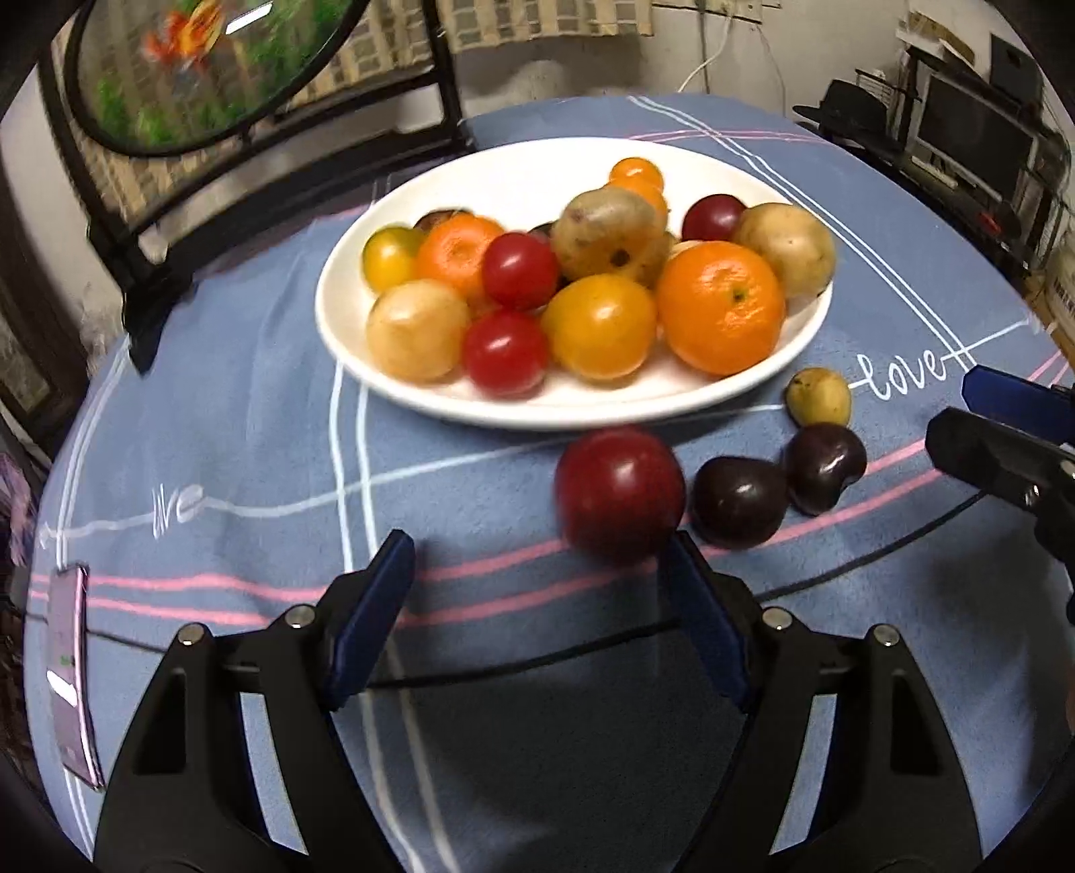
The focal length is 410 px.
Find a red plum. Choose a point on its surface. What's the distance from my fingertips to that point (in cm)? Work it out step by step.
Where the fingertips would meet: pixel (536, 533), depth ≈ 13.1 cm
Red plum: pixel (619, 494), depth ≈ 9.9 cm
Forward = object depth − fingertip depth = 9.9 − 13.1 = -3.2 cm
Right of the fingertips ≈ 2.0 cm
Down from the fingertips ≈ -1.8 cm
Total distance = √(forward² + right² + down²) = √((-3.2)² + 2.0² + (-1.8)²) = 4.2 cm
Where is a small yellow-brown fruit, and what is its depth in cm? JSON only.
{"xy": [818, 397], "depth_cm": 12.4}
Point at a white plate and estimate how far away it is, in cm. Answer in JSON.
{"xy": [511, 182], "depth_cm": 24.7}
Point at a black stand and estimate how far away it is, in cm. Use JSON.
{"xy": [445, 76], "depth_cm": 23.1}
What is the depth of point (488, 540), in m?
0.128
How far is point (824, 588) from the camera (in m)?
0.103
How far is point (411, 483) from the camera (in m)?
0.141
